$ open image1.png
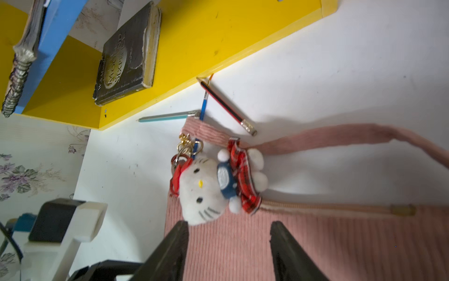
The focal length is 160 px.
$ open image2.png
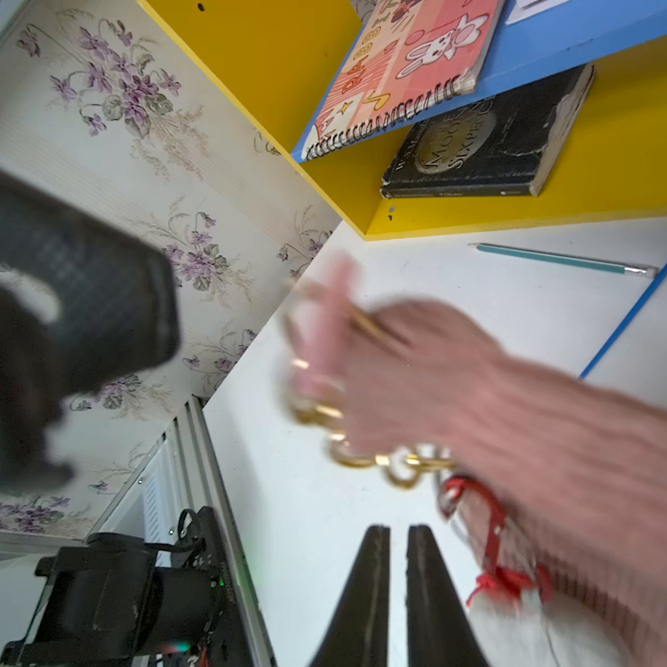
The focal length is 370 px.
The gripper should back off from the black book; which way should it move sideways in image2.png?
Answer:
Left
